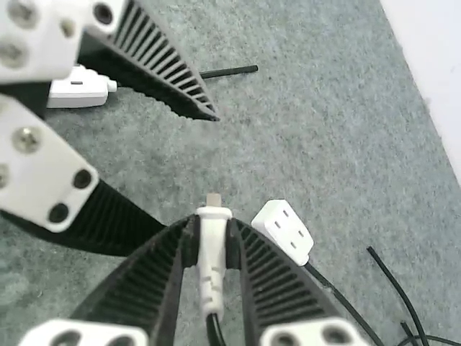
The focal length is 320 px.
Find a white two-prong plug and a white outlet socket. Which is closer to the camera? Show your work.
White two-prong plug: at (212, 248), depth ≈ 11.7 cm
White outlet socket: at (285, 230), depth ≈ 24.7 cm
Depths: 11.7 < 24.7
Closer to the camera: white two-prong plug
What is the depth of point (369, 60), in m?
0.384
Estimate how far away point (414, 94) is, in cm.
41.3
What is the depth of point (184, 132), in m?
0.252
